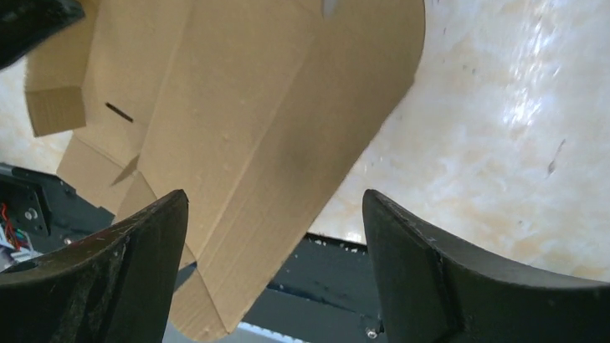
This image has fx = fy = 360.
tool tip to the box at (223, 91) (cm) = 13.1
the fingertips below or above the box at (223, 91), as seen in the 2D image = below
